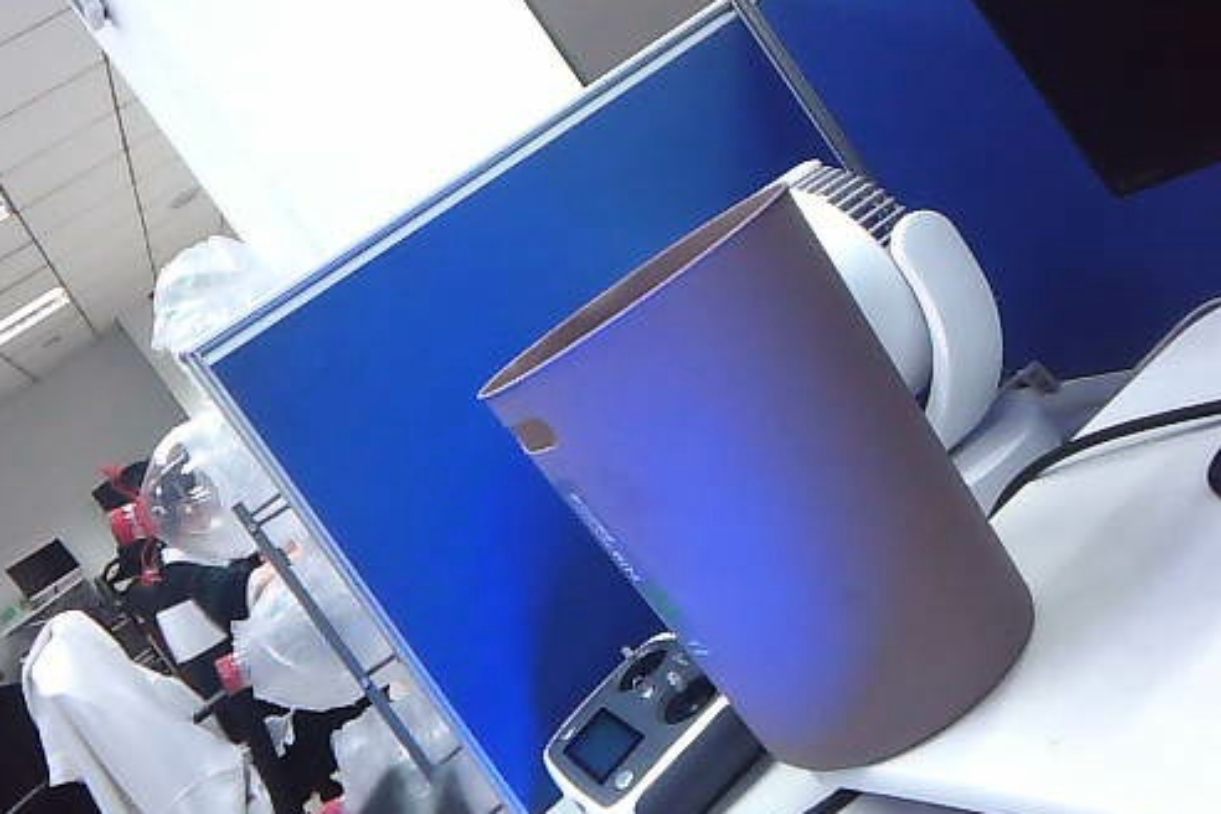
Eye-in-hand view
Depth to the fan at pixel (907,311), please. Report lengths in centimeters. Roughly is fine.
The depth is 79 cm.
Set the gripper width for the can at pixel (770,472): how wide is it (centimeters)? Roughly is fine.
My estimate is 17 cm.
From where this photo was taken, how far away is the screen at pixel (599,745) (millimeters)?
I'd estimate 788 mm.
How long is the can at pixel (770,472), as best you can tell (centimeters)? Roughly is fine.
My estimate is 30 cm.
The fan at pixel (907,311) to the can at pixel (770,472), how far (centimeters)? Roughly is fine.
I'd say 32 cm.
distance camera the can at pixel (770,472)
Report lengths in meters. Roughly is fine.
The camera is 0.52 m from the can at pixel (770,472).
